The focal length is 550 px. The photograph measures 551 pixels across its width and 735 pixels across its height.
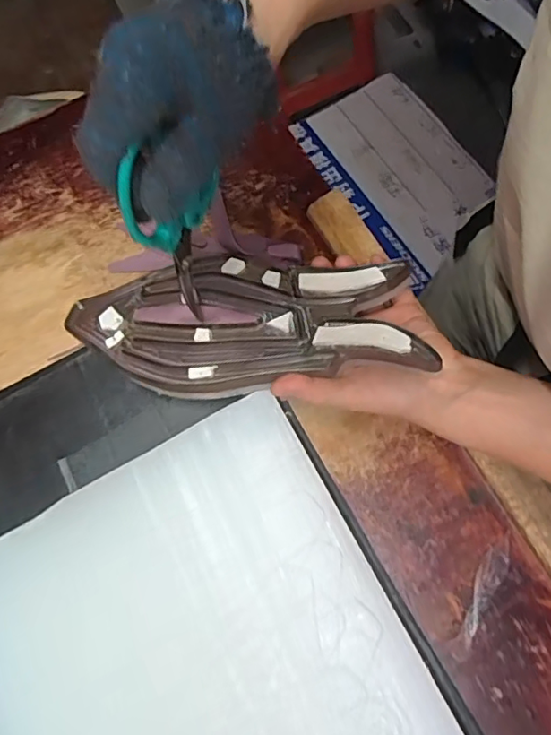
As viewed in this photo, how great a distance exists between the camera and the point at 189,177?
0.268 metres

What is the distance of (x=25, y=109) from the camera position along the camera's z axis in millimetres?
788

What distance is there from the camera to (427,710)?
0.348 metres

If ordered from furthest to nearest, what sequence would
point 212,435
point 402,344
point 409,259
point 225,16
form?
point 409,259, point 212,435, point 402,344, point 225,16

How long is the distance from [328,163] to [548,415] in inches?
44.56

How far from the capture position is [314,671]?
35.4 cm

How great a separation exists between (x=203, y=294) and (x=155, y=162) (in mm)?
166

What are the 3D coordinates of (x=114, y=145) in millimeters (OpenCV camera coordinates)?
(-71, -99, 244)

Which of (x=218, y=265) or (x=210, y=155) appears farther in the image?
(x=218, y=265)

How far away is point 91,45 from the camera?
1845 millimetres

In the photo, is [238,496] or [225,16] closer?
[225,16]

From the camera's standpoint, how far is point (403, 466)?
420 mm

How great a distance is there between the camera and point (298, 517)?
0.376 m

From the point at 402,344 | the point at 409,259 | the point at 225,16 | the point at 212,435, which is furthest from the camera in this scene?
the point at 409,259

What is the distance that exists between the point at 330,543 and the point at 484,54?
4.265ft

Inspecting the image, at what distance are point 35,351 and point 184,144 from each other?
0.276 meters

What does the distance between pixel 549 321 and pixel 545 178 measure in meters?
0.071

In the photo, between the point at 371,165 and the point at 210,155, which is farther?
the point at 371,165

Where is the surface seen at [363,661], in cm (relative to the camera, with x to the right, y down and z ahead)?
(5.5, 17.6, 35.4)

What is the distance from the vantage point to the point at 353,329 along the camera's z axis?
36.7cm

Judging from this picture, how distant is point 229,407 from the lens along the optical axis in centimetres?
40.0

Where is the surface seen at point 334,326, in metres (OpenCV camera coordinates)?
(0.042, -0.029, 0.379)

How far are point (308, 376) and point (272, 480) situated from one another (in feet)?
0.247
